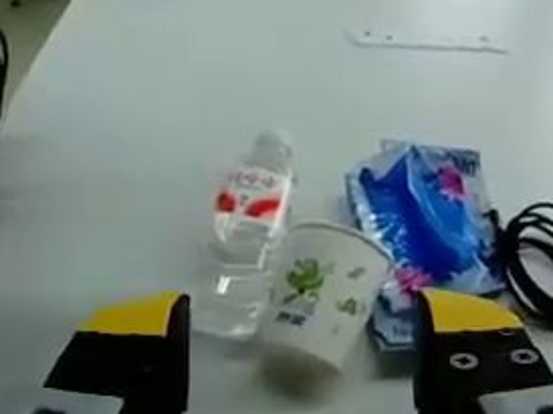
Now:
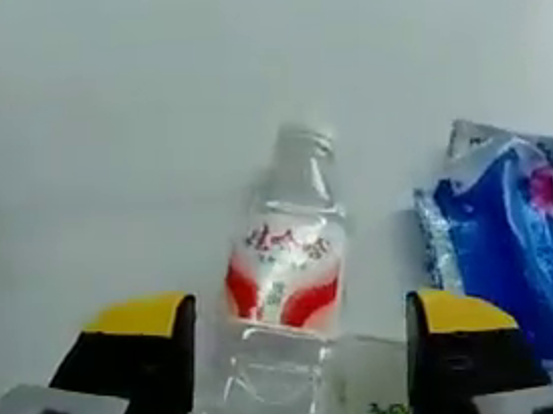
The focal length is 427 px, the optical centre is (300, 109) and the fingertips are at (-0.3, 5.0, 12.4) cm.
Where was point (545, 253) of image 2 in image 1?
[454, 224]
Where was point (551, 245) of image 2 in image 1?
[460, 219]
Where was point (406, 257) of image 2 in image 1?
[343, 224]
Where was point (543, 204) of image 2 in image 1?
[452, 193]
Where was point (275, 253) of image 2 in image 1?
[245, 183]
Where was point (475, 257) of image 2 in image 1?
[392, 221]
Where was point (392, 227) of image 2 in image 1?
[334, 205]
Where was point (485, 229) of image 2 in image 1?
[398, 203]
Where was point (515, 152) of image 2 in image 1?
[417, 151]
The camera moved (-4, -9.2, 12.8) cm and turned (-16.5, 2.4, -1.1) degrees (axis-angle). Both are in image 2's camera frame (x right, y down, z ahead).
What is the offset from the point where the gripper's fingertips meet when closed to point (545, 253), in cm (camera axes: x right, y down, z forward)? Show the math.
Same point in image 1: (454, 224)
Lens distortion: too large to triangulate
Depth: about 21.5 cm
Right of the camera: about 14.7 cm
Down from the camera: about 8.6 cm
From the fingertips = (right, down, depth) - fingertips = (14.7, 8.6, 21.5) - (-0.3, 5.0, 12.4) = (15.0, 3.6, 9.1) cm
Would closing now pinch that exact spot? no
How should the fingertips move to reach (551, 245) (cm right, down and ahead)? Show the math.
Same point in image 1: (460, 219)
Lens distortion: too large to triangulate
Depth: about 22.5 cm
Right of the camera: about 15.8 cm
Down from the camera: about 8.5 cm
From the fingertips = (right, down, depth) - fingertips = (15.8, 8.5, 22.5) - (-0.3, 5.0, 12.4) = (16.1, 3.5, 10.1) cm
Would closing now pinch that exact spot? no
